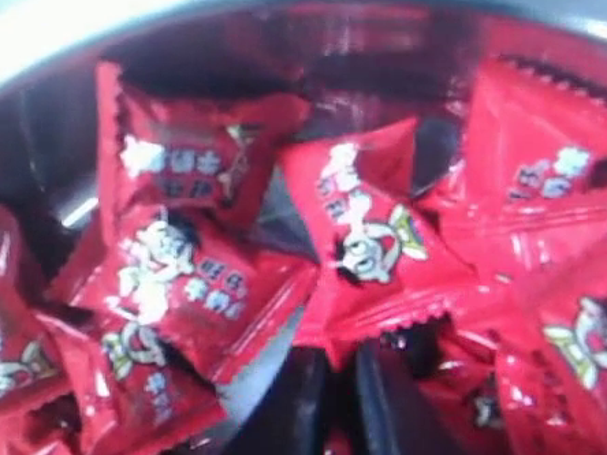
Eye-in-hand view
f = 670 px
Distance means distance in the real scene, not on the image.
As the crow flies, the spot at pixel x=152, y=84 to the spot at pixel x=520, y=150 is 6 cm.
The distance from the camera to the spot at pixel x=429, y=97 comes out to 11 cm.
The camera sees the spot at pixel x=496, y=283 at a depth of 10 cm.
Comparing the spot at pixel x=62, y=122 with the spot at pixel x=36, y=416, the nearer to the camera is the spot at pixel x=62, y=122.
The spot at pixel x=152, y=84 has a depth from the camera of 11 cm.
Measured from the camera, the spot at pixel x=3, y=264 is 12 cm away.
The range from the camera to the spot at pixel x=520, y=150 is 10 cm.
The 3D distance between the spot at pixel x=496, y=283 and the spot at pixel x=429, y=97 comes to 3 cm.
